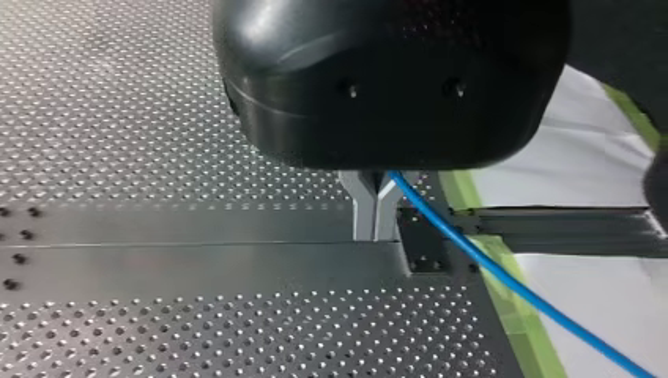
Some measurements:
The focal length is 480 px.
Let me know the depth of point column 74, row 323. Around 0.458 meters
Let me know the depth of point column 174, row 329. Around 0.471 meters
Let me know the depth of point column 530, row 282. Around 0.591 meters
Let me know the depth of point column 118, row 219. Around 0.541 meters
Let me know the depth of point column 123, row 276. Around 0.498 meters
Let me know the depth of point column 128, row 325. Around 0.465 meters
